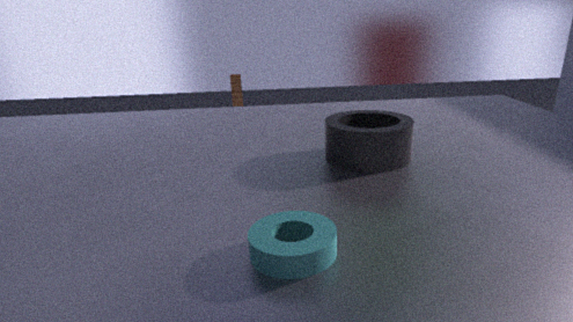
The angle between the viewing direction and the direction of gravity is 70 deg.
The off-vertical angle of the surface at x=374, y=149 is 0 deg.
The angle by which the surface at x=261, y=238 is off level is 0 deg.
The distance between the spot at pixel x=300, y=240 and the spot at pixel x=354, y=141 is 164 millimetres.
